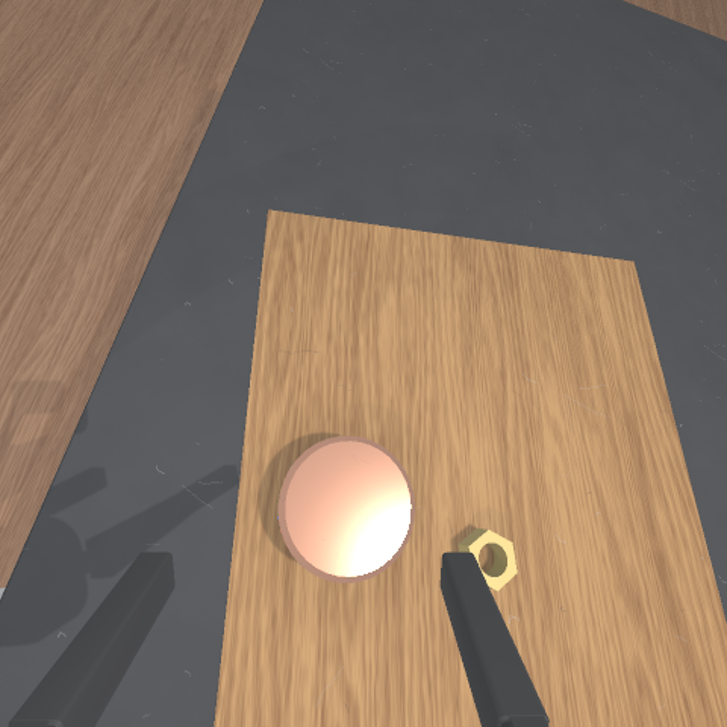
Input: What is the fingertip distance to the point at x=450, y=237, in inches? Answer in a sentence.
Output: It's 13.0 inches.
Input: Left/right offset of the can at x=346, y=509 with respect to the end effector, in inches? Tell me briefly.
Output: From here, 0.3 inches right.
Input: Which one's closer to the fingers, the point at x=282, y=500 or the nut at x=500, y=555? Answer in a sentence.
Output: The closer one is the point at x=282, y=500.
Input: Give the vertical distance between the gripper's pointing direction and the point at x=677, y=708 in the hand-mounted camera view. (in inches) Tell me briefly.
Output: A correction of 8.3 inches down.
